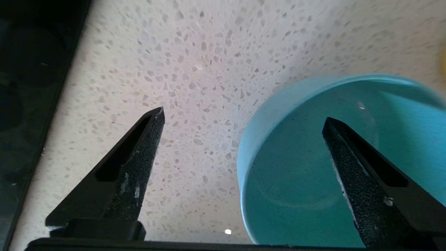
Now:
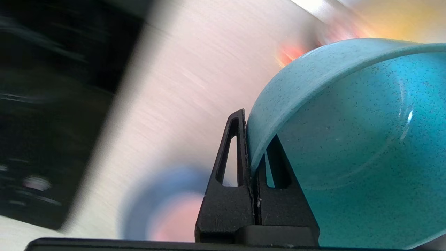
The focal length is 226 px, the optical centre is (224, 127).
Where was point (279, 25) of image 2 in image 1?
out of view
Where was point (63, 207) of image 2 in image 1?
out of view
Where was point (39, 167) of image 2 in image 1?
out of view
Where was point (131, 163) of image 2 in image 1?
out of view
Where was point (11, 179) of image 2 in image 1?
out of view
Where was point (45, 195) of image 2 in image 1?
out of view
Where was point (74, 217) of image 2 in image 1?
out of view
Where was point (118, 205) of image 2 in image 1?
out of view
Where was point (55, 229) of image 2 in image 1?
out of view
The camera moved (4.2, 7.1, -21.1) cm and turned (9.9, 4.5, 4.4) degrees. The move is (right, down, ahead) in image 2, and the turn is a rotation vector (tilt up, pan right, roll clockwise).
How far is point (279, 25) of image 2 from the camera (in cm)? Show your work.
In image 1: out of view, so can't triangulate
Depth by eye ≈ 36.5 cm
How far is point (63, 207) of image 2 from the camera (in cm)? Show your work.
In image 1: out of view, so can't triangulate
Depth by eye ≈ 31.2 cm
